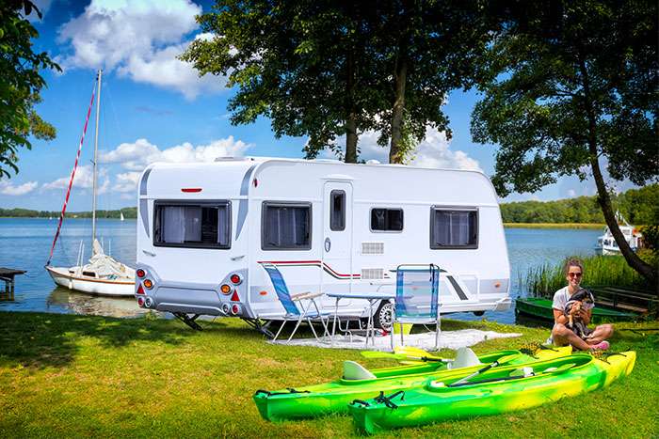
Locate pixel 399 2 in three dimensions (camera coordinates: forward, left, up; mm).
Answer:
(15852, -1769, 5486)

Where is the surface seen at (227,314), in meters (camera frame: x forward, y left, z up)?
(9.30, 1.51, -1.41)

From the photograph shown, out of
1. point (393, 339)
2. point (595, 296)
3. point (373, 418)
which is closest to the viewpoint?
point (373, 418)

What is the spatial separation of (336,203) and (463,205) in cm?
252

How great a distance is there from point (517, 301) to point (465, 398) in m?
14.3

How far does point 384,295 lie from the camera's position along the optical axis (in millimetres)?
9477

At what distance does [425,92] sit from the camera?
1753 centimetres

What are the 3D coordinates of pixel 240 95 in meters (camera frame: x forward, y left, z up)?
(17.12, 2.42, 3.39)

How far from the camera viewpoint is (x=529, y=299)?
19359 millimetres

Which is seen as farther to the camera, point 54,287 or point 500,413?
point 54,287

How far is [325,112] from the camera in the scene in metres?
16.6

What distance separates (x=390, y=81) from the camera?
17016 mm

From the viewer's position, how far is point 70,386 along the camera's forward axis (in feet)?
22.0

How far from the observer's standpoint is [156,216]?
9.83 meters

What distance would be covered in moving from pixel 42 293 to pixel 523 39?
2180cm

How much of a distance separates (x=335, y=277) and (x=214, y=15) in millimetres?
9751

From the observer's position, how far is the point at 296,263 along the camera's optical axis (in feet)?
31.8

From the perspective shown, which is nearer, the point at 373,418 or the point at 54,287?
the point at 373,418

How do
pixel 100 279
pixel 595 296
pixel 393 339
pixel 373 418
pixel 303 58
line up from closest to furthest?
1. pixel 373 418
2. pixel 393 339
3. pixel 303 58
4. pixel 595 296
5. pixel 100 279

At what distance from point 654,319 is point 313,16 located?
11.0 meters

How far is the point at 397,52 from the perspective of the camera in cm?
1585

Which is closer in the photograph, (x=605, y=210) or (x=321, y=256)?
(x=321, y=256)

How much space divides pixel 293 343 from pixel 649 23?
12.6 metres
